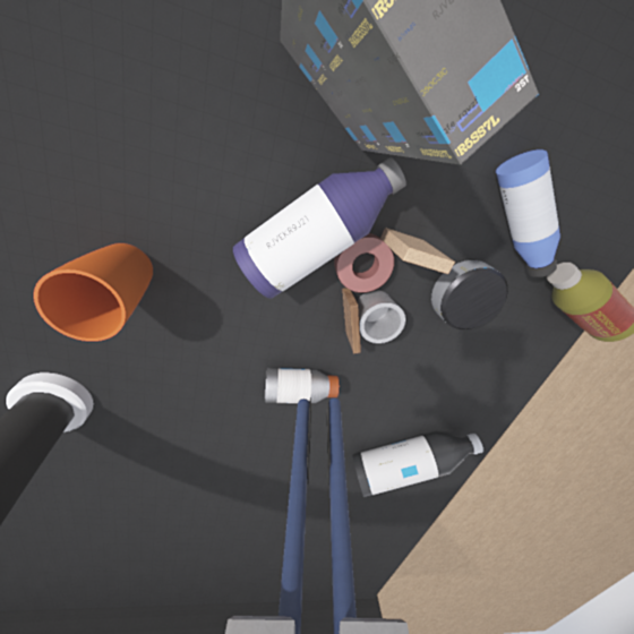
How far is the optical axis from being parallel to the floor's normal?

31°

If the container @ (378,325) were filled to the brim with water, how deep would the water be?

3.9 centimetres

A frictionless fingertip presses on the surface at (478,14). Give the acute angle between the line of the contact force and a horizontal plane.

90°

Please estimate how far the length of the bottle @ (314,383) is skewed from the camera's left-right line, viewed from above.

8°

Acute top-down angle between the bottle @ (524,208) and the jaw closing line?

59°

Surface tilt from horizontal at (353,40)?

90°

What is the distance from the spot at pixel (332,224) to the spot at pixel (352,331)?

13.2 centimetres

